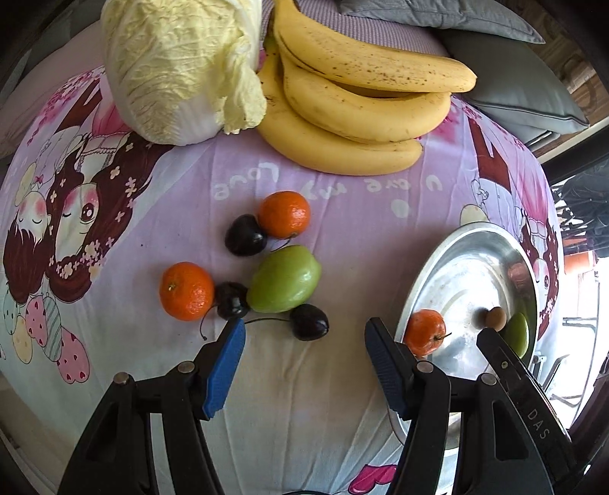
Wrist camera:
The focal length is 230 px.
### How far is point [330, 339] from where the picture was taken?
Around 0.170 m.

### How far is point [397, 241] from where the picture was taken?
Around 0.185 m.

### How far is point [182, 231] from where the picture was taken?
Around 0.165 m.

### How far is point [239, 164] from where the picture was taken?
Around 0.176 m.

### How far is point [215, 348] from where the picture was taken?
Around 0.087 m.

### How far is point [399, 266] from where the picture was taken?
Around 0.183 m.

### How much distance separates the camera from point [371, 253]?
Around 0.182 m.

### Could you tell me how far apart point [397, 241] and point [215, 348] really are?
Around 0.161 m.

